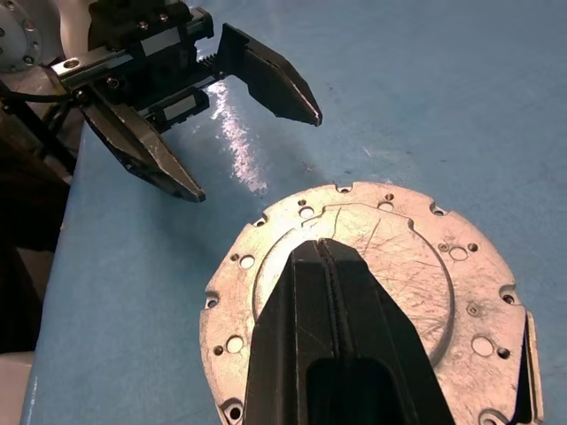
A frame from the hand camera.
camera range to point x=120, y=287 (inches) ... 6.9
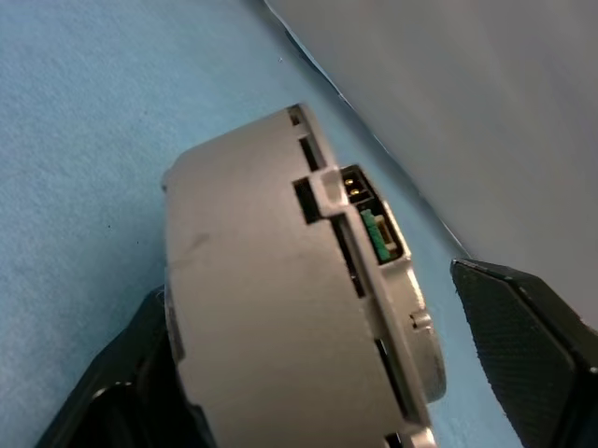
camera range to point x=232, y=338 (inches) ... 2.4
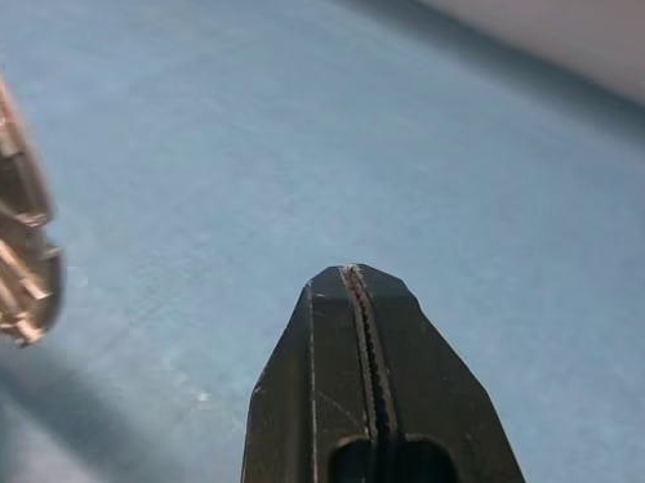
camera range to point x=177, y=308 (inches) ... 7.8
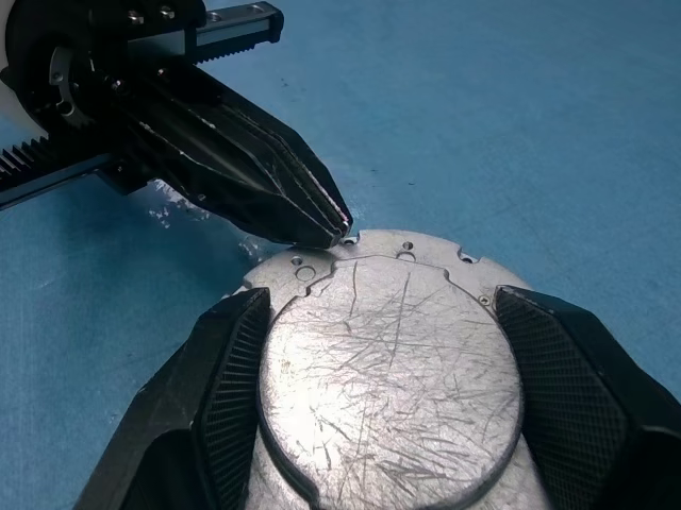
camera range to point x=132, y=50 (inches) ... 4.4
